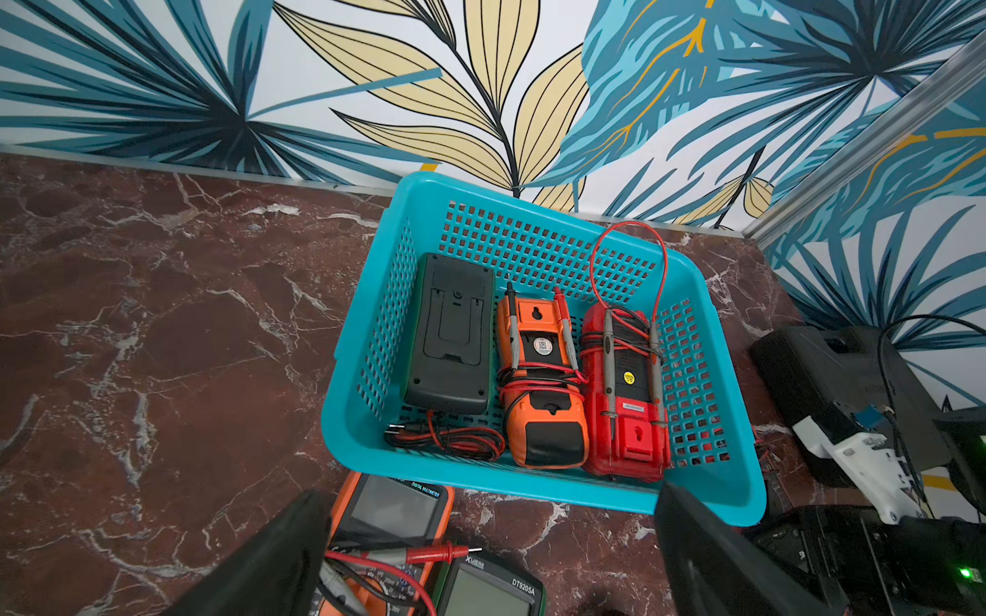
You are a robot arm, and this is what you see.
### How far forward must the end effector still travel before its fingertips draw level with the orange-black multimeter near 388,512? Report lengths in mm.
102 mm.

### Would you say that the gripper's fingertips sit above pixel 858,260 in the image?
No.

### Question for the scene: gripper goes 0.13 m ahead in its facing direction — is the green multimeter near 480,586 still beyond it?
No.

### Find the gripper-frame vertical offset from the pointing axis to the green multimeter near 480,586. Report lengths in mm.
Down by 212 mm.

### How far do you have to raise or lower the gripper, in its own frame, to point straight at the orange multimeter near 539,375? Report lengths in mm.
Down by 124 mm.

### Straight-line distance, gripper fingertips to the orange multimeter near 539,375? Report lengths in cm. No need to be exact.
25 cm.

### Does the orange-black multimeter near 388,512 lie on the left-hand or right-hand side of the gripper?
Left.

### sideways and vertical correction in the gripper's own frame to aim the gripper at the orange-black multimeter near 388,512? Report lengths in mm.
Left by 77 mm; down by 155 mm.

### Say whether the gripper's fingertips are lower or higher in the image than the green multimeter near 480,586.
Higher.

